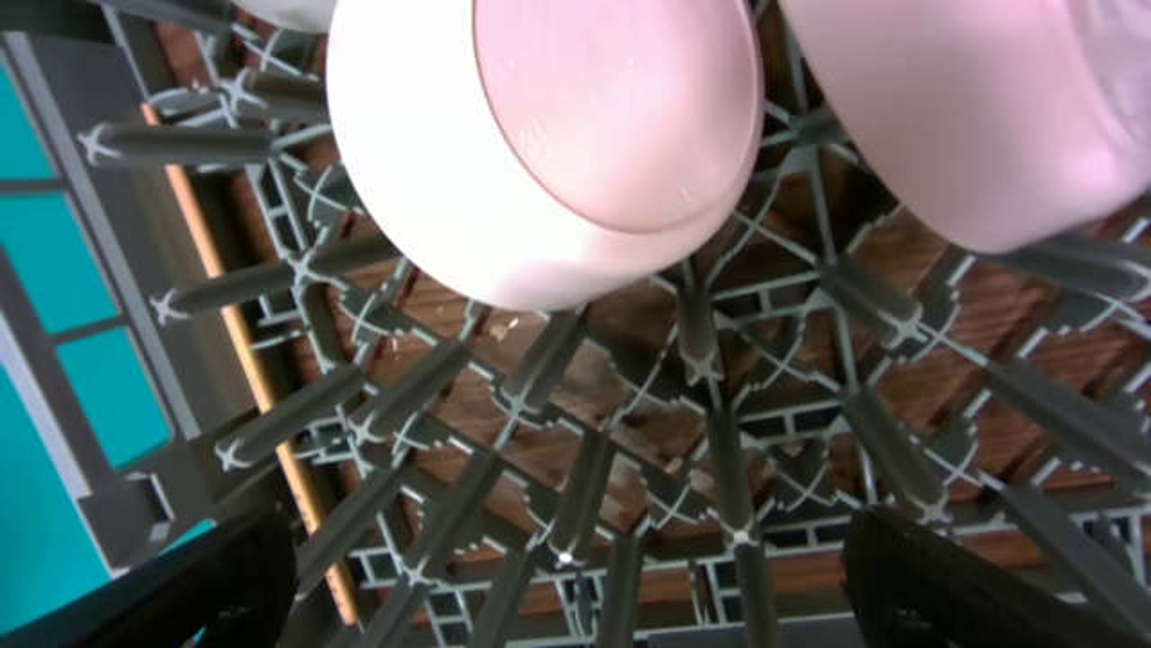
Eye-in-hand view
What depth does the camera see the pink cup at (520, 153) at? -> 5.0 inches
